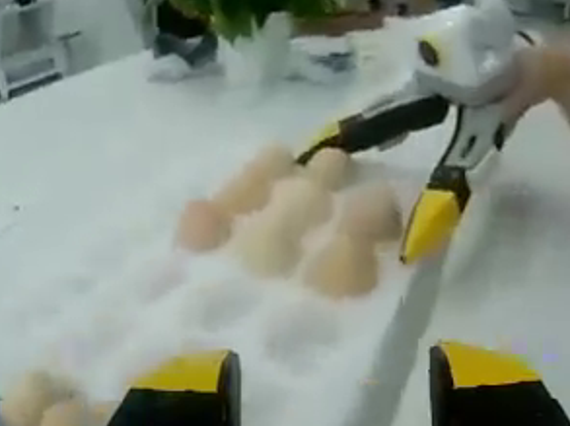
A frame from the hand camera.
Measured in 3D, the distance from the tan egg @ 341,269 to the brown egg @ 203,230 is 100 millimeters.
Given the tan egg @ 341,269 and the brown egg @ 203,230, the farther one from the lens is the brown egg.
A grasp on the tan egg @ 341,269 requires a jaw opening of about 41 millimeters.
